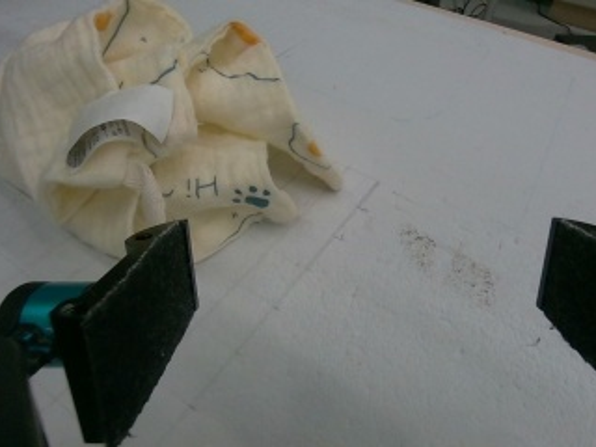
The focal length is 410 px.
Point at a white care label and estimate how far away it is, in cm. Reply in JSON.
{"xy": [131, 112], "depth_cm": 15.3}
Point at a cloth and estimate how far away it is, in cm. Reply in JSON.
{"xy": [142, 181], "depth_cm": 16.2}
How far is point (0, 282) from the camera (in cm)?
16.7
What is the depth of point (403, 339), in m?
0.162
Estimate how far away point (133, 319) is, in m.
0.072
